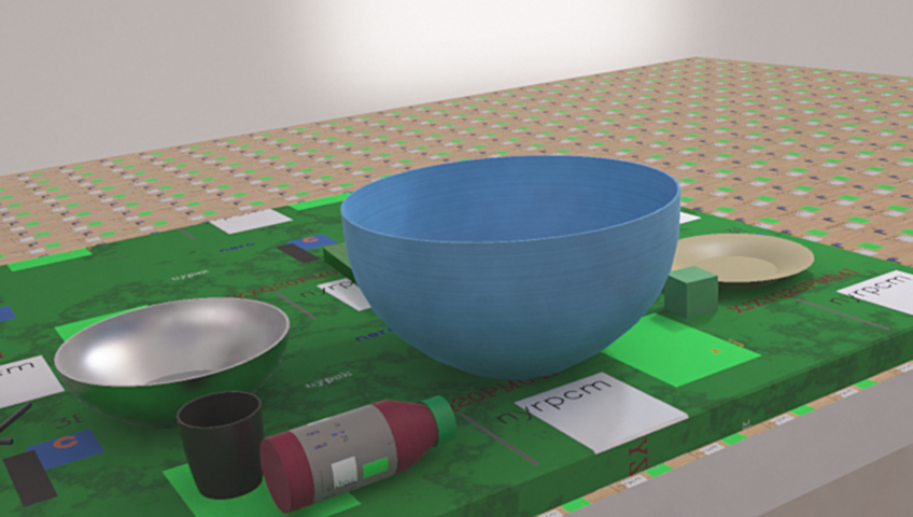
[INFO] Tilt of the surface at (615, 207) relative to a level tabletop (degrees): 79
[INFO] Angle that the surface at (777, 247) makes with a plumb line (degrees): 68
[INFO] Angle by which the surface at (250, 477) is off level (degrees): 80
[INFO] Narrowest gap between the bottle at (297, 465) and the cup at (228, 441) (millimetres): 6
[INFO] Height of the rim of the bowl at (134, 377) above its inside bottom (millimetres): 47
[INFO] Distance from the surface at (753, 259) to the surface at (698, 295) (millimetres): 148
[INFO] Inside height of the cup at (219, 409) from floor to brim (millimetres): 45
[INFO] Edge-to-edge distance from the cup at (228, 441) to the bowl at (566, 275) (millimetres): 117
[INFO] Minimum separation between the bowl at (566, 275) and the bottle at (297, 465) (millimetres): 49
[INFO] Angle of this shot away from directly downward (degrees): 72
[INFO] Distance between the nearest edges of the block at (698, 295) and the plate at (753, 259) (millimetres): 8
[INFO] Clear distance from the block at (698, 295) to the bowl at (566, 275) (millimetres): 45
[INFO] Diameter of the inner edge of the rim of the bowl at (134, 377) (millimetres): 163
